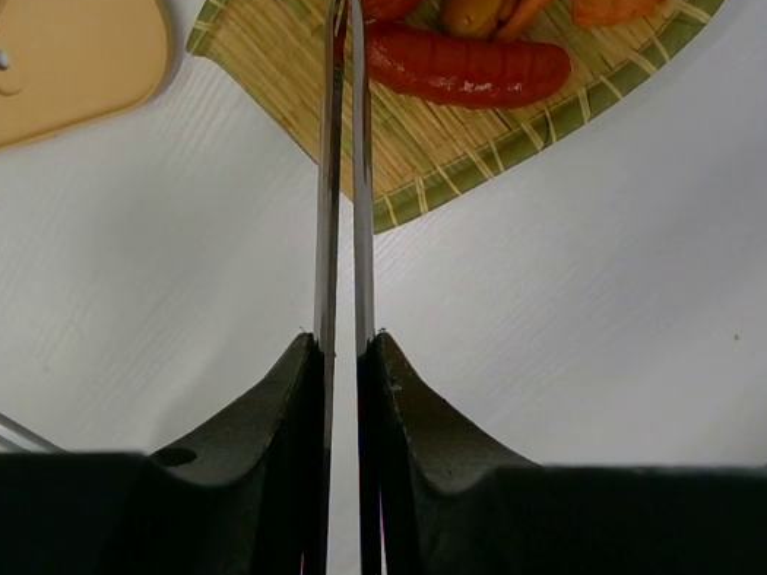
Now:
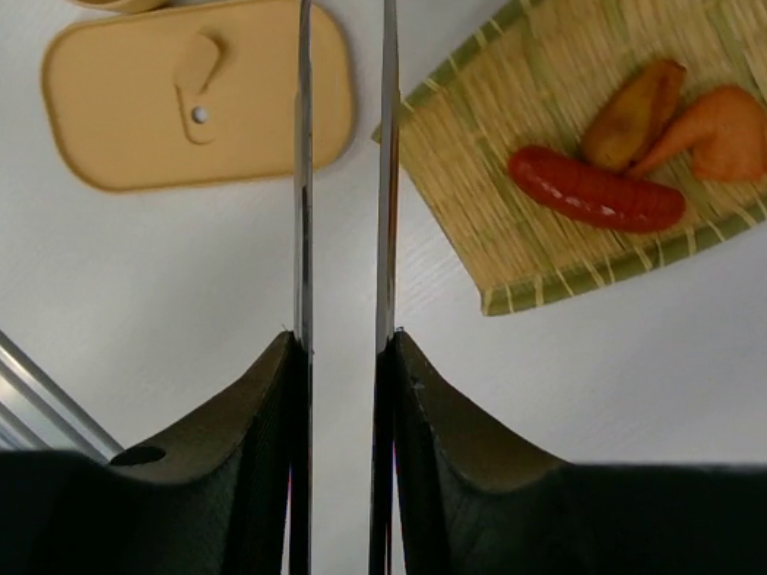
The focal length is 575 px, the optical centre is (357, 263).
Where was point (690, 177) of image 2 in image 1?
[573, 26]
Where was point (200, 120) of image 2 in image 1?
[4, 65]
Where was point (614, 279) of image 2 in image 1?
[503, 167]
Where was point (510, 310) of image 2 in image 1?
[394, 224]
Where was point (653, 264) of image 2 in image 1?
[545, 141]
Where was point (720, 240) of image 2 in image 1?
[617, 97]
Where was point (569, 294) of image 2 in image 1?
[455, 193]
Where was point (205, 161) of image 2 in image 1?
[23, 115]
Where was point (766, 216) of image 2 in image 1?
[666, 58]
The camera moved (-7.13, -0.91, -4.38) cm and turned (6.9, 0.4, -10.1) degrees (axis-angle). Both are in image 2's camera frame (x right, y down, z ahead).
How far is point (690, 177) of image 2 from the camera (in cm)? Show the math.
In image 1: (573, 26)
Lens distortion: small
Without the rotation = (573, 26) rotated by (-6.9, -0.4, 10.1) degrees = (591, 143)
Disparity in x = 591 - 690 = -99 px
Pixels from centre = 591 - 357 = 234 px
Depth = (focal length * move right - pixels from centre * move ahead) / disparity = (575 * (-7.13) - 234 * (-4.38)) / (-99) = (-4099.75 - (-1024.92)) / (-99) = -3074.83 / (-99) = 31.1 cm
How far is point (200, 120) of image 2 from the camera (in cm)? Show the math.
In image 1: (4, 65)
Lens distortion: small
Without the rotation = (4, 65) rotated by (-6.9, -0.4, 10.1) degrees = (45, 83)
Disparity in x = 45 - 200 = -155 px
Pixels from centre = 45 - 357 = -312 px
Depth = (focal length * move right - pixels from centre * move ahead) / disparity = (575 * (-7.13) - (-312) * (-4.38)) / (-155) = (-4099.75 - 1366.56) / (-155) = -5466.31 / (-155) = 35.3 cm
